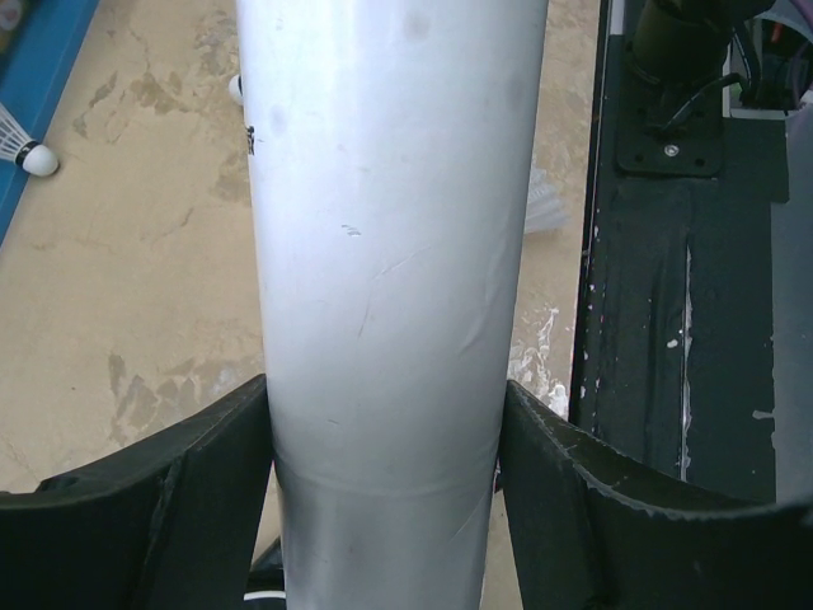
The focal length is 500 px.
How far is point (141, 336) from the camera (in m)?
0.376
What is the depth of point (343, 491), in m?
0.109
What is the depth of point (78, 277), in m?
0.401
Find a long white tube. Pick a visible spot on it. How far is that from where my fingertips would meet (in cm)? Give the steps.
Where the fingertips would meet: at (387, 391), depth ≈ 14.8 cm
Long white tube: at (390, 108), depth ≈ 8.3 cm
Forward = object depth - fingertip depth = 8.3 - 14.8 = -6.5 cm
Right of the fingertips ≈ 0.4 cm
Down from the fingertips ≈ -5.8 cm
Distance = sqrt(forward^2 + right^2 + down^2) = sqrt((-6.5)^2 + 0.4^2 + (-5.8)^2) = 8.7 cm
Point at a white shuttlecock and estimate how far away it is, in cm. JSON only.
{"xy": [20, 149], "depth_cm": 41.3}
